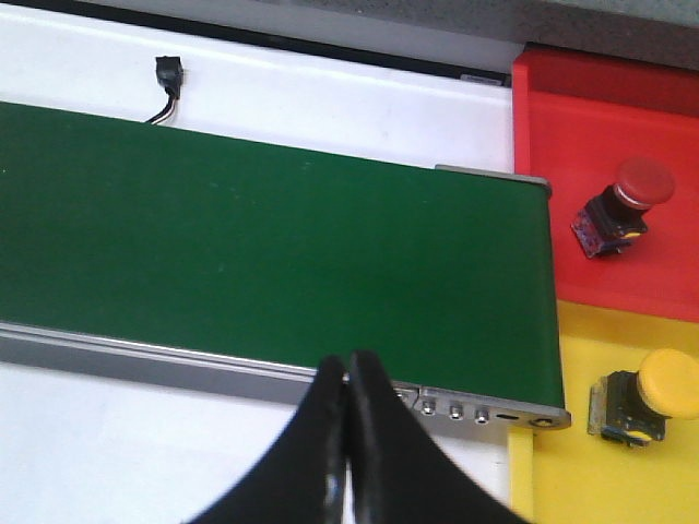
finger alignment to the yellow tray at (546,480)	11.6 cm to the right / 17.4 cm down.
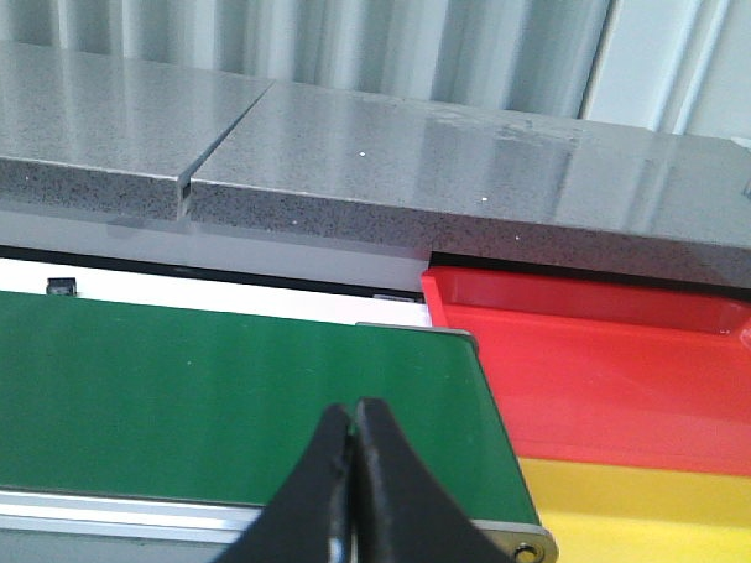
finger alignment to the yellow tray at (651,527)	16.5 cm to the right / 18.1 cm down.
